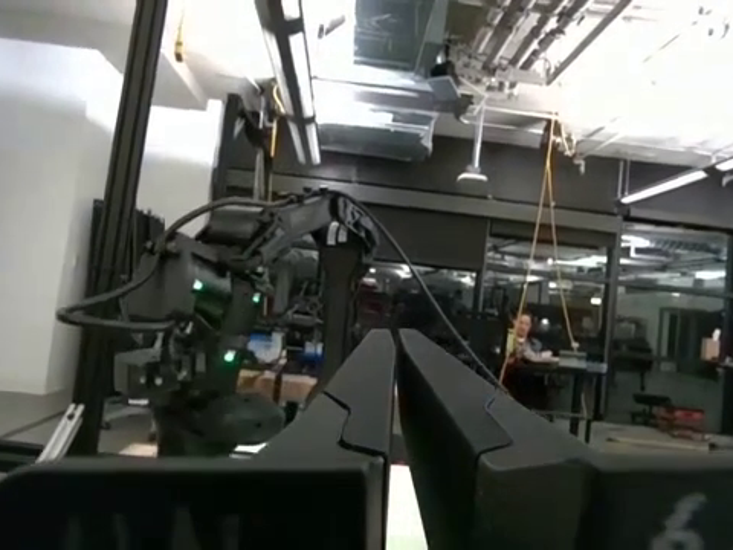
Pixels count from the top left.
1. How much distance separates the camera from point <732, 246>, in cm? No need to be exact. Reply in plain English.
Measured from the camera, point <732, 246> is 465cm away.
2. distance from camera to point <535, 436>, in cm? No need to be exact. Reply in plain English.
The range from the camera to point <535, 436> is 6cm.
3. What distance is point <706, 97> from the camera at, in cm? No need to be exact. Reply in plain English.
Point <706, 97> lies at roughly 401cm from the camera.
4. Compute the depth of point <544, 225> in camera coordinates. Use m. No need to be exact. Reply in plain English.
The camera sees point <544, 225> at a depth of 4.62m.
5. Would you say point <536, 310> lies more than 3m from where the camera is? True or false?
True
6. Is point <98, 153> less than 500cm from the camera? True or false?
True
